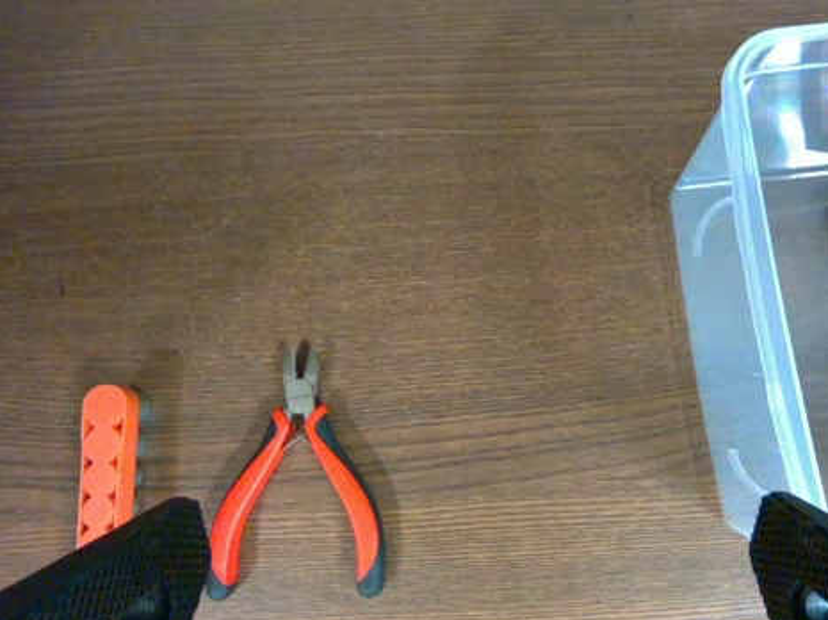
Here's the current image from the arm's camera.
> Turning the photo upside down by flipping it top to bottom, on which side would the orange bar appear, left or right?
left
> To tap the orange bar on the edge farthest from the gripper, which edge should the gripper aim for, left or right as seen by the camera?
left
